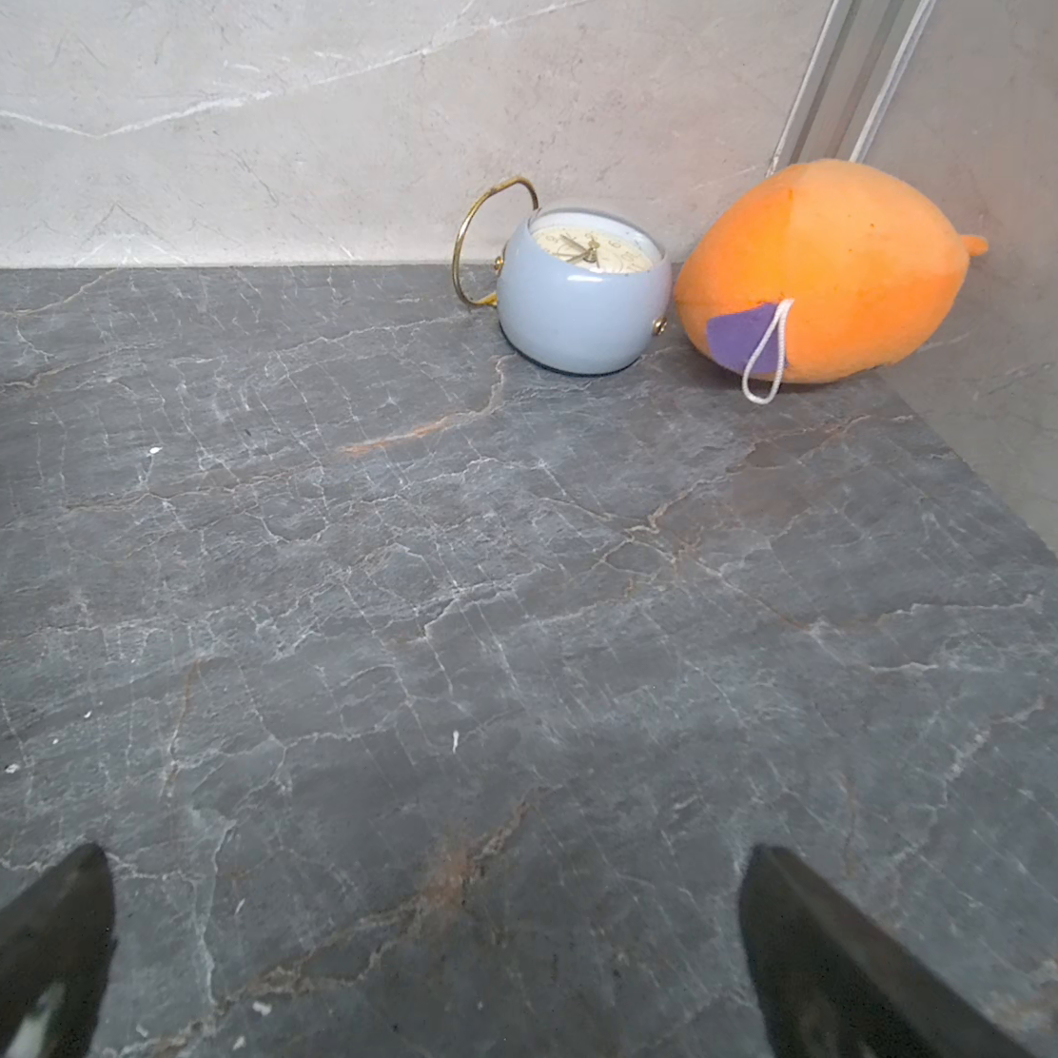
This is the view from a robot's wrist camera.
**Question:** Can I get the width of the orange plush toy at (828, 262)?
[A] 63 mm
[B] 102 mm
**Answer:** [B] 102 mm

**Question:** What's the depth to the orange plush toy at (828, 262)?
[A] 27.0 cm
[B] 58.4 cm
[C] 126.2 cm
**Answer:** [A] 27.0 cm

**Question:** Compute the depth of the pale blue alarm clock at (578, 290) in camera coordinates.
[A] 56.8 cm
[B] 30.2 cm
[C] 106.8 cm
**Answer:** [B] 30.2 cm

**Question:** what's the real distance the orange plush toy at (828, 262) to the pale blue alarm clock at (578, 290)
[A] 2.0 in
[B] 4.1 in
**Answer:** [B] 4.1 in

